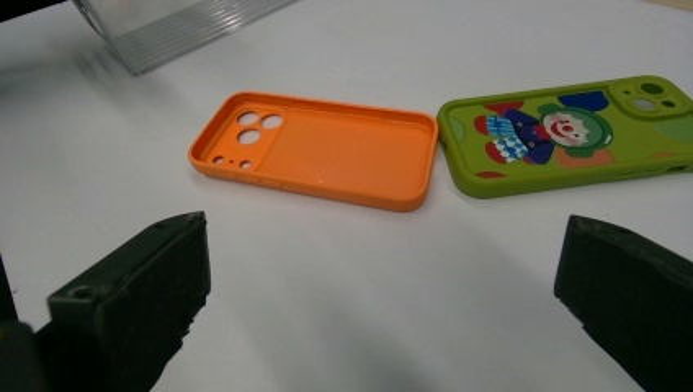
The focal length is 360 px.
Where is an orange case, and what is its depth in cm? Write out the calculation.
Pixel: (337, 151)
Edge pixels: (206, 126), (430, 165)
Span in pixels = sqrt((430 - 206)^2 + (165 - 126)^2) = 227 px
True span ≈ 15.7 cm
Depth = focal length * true span / span in pixels = 360 * 15.7 / 227 = 24.9 cm
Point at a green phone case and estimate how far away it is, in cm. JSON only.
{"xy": [576, 134], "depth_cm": 20.8}
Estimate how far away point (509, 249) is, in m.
0.177
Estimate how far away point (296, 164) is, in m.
0.229
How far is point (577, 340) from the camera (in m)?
0.148
